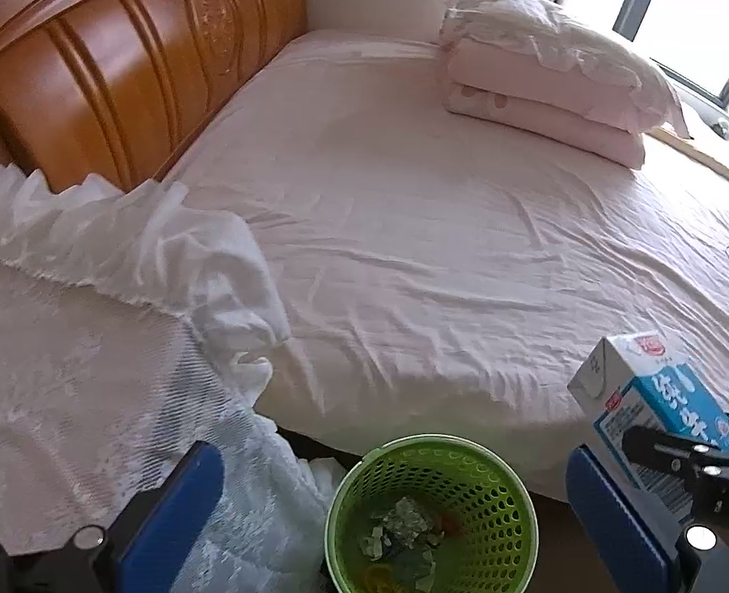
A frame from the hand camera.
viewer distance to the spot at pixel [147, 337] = 23.6 cm
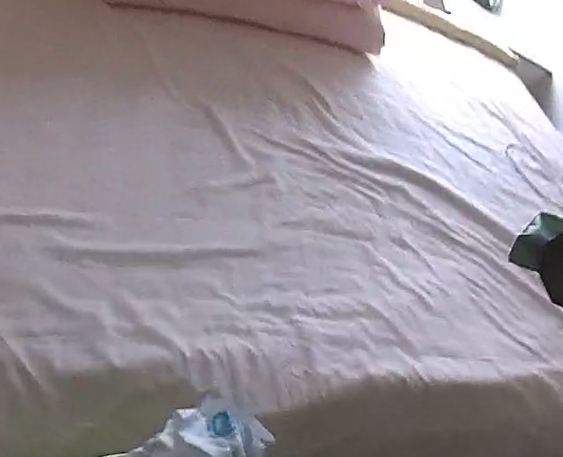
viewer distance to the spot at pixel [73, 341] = 51.1 cm
